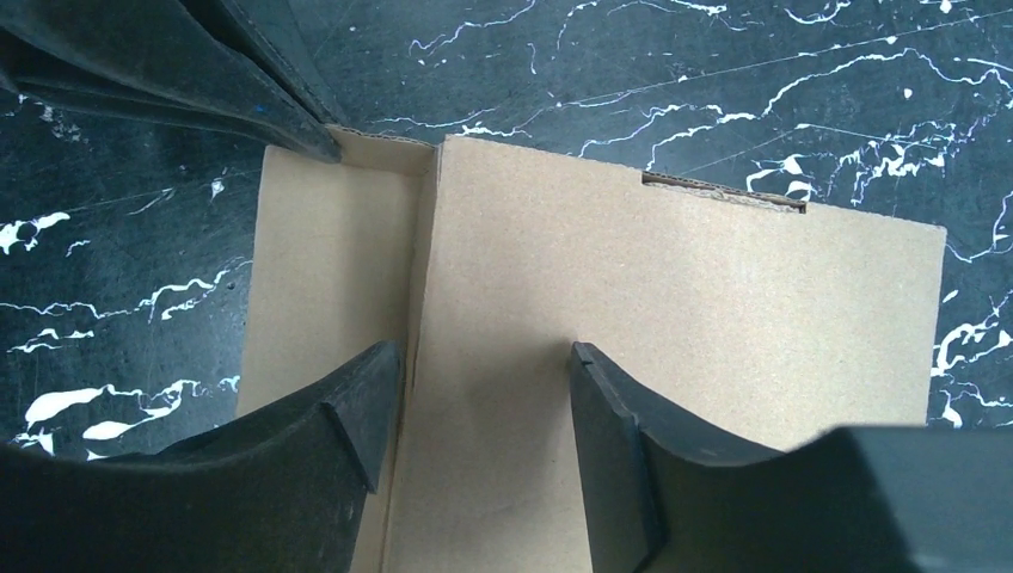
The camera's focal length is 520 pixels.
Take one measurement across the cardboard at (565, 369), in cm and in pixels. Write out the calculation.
Real size ~ 24.7 cm
Endpoints: (248, 338), (925, 406)
Size in pixels = sqrt((925 - 248)**2 + (406 - 338)**2) = 680 px
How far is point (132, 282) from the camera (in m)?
0.193
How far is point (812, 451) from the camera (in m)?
0.039
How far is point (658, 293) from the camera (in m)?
0.159
